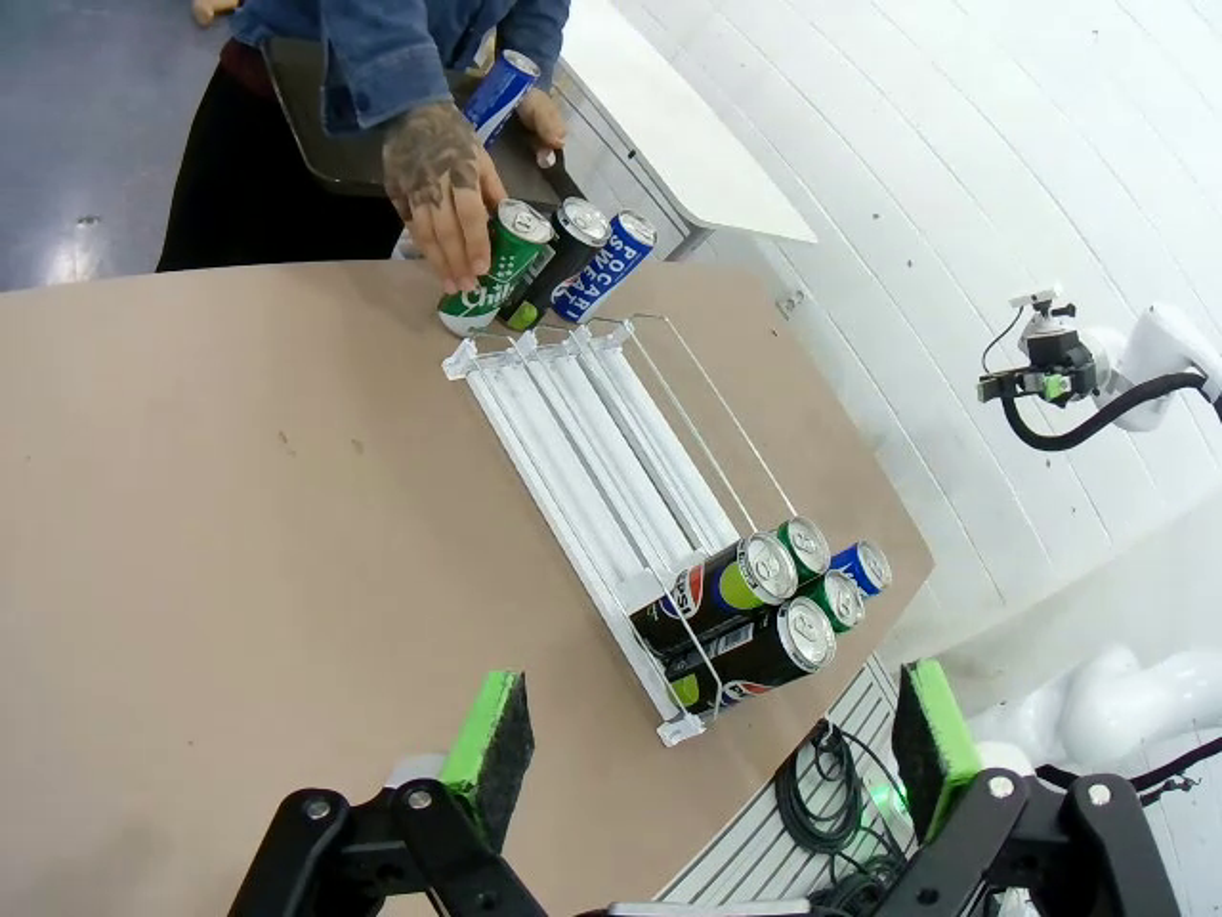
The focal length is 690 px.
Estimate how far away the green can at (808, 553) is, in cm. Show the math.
Physical size ≈ 5.0 cm
Edge pixels: (792, 520), (820, 576)
Size in pixels = √((820 - 792)² + (576 - 520)²) = 63 px
Depth = focal length × physical size / size in pixels = 690 × 5.0 / 63 = 54.8 cm
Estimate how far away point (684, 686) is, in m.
0.528
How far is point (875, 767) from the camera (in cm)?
89.8
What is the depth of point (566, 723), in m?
0.488
